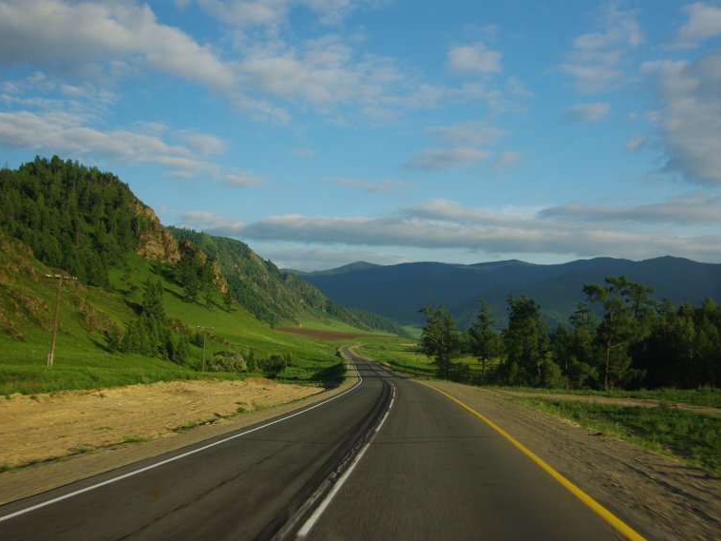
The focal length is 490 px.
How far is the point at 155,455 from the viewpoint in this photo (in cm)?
1231

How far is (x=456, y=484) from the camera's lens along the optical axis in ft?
31.2

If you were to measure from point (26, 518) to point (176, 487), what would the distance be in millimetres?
2487

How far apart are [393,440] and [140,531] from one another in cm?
957

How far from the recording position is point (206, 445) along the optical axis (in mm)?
13909

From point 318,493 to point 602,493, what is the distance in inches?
203

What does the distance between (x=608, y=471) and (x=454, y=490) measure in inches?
180

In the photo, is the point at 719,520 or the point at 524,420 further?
the point at 524,420

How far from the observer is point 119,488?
8805mm

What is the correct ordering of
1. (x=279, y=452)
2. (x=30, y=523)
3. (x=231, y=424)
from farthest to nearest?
(x=231, y=424) → (x=279, y=452) → (x=30, y=523)

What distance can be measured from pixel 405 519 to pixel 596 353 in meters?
71.3

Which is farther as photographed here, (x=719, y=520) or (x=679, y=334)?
(x=679, y=334)

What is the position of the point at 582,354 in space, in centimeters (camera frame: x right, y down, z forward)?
(3179, 1200, 7119)

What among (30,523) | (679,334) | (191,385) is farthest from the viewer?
(679,334)

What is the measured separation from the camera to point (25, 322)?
6586cm

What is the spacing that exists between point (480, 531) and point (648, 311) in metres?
85.8

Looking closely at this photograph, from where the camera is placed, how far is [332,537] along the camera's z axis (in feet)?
21.1

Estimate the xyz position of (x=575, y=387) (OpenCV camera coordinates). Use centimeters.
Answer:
(3013, 1645, 6983)

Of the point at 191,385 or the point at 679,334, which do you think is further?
the point at 679,334

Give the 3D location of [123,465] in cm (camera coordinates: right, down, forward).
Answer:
(-543, 447, 1108)

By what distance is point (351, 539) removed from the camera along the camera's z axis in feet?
20.9

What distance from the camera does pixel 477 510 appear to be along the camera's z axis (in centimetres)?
782

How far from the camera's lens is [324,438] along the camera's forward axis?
15.3 m
